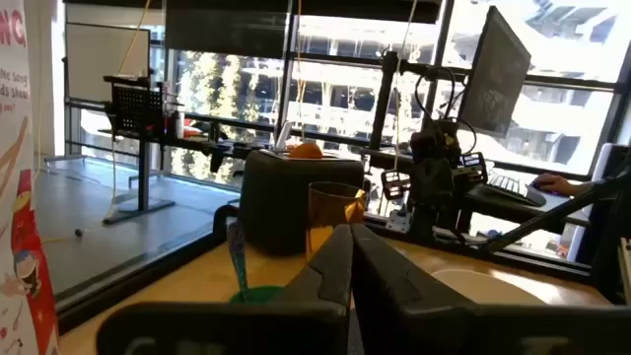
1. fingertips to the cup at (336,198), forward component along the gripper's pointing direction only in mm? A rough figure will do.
~307 mm
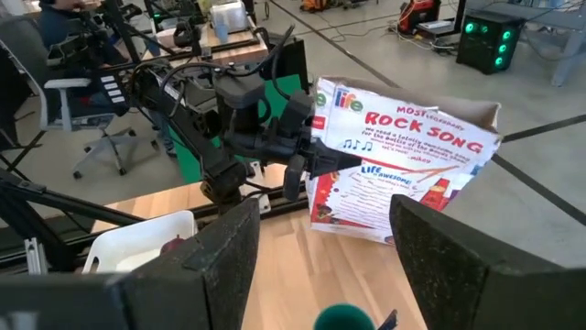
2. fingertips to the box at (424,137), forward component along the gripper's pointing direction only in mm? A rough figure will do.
~266 mm
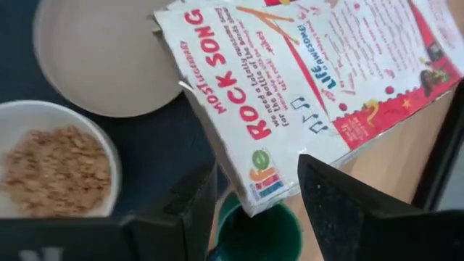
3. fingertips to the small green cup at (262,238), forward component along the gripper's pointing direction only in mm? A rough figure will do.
~104 mm
